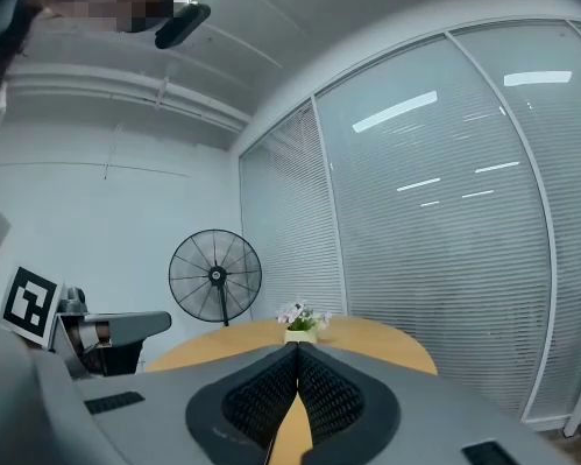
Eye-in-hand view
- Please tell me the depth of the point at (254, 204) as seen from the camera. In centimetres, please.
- 172.3 cm
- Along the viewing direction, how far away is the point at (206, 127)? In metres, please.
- 2.077 m
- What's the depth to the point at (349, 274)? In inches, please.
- 39.1 in
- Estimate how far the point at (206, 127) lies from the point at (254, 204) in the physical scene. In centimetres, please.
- 139.0 cm
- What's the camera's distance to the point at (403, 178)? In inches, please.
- 32.4 in
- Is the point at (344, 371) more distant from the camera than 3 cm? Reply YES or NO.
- YES
